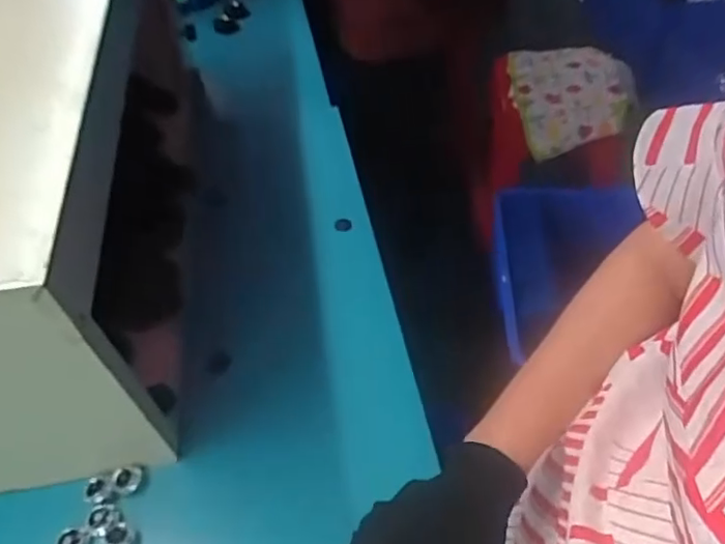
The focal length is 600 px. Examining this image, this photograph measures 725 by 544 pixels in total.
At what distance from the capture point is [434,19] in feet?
4.015

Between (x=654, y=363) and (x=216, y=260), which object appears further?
(x=216, y=260)

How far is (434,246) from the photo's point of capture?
7.534 feet

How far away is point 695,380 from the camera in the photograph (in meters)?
0.248

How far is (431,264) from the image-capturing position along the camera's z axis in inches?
92.29

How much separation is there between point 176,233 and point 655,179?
0.565 metres

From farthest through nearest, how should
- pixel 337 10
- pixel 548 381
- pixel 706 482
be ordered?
pixel 337 10 > pixel 548 381 > pixel 706 482

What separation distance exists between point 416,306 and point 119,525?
1.895 meters

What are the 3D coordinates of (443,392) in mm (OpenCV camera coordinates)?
(355, 515, 2540)

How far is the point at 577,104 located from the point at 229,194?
3.180 ft

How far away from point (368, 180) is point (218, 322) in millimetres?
1393

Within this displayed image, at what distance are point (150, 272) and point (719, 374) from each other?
0.596 metres

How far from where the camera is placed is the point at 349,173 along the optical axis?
0.825 m

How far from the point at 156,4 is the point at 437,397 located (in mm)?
1970

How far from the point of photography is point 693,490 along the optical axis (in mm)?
226

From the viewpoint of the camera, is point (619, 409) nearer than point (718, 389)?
No

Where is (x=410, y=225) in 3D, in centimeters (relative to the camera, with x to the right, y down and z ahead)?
(18.6, -17.3, 222.3)

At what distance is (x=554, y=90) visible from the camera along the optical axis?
146.1 centimetres

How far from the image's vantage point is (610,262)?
420 millimetres

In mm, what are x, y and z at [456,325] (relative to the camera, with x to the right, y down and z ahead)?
(397, 224, 2468)

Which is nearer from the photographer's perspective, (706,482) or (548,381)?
(706,482)

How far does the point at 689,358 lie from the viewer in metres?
0.259

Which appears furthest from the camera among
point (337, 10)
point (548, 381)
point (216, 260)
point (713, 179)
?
point (337, 10)
